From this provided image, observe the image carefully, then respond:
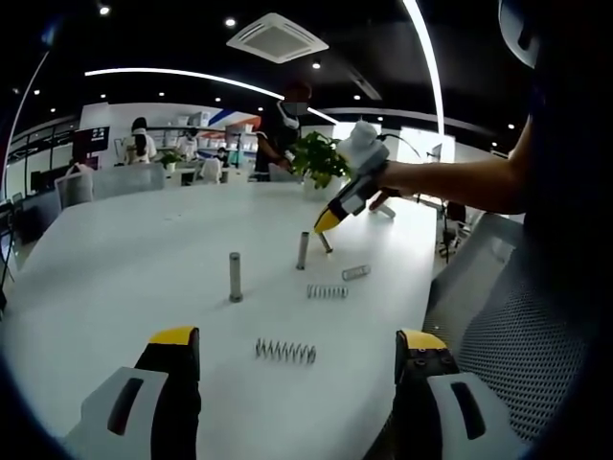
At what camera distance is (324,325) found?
20.0 cm

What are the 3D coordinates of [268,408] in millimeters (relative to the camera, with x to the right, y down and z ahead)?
(-25, 123, 105)

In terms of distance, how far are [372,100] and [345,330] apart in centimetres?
544.8

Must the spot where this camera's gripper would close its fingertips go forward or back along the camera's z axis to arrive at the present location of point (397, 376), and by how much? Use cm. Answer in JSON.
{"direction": "back", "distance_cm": 4.2}

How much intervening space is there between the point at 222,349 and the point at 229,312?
5.1 cm

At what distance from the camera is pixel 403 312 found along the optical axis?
8.91 inches

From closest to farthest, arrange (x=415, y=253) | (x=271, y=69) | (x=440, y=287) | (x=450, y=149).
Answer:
(x=440, y=287) → (x=415, y=253) → (x=271, y=69) → (x=450, y=149)

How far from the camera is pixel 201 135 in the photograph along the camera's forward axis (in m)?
4.116

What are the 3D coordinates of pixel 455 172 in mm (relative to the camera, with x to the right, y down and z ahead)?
(247, -104, 249)

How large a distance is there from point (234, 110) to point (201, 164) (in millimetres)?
2886

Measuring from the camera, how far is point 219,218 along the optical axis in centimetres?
51.6

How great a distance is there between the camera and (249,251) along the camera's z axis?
0.347 metres

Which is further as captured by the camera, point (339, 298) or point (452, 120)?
point (452, 120)

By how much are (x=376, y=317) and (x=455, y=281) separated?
16.8 centimetres

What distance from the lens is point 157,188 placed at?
0.900 metres

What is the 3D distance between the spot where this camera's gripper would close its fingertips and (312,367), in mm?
62

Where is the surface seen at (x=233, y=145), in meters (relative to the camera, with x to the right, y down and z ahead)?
(-1.513, -1.982, 3.890)

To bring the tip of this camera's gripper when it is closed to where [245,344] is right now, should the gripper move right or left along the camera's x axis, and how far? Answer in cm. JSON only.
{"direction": "left", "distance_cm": 5.6}

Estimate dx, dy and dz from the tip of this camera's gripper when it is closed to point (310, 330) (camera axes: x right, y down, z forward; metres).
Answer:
(0.004, 0.037, 0.076)

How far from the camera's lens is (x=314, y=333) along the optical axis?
18.7 cm

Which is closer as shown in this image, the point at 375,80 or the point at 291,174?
the point at 291,174

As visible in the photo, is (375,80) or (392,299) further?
(375,80)

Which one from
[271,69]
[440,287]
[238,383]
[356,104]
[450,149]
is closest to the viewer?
[238,383]

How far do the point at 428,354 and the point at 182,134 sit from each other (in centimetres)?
555.3

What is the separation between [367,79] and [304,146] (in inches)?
149.38

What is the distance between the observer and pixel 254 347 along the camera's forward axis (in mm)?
160

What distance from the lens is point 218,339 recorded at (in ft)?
0.525
